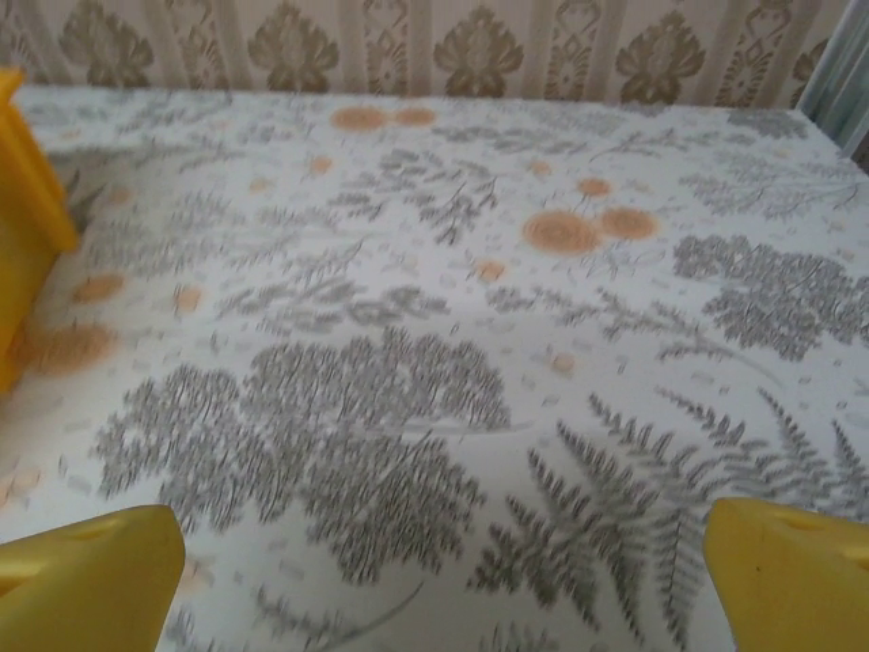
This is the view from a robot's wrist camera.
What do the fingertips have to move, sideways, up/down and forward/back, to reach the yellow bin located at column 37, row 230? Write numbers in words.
seven inches to the left, zero inches up, seven inches forward

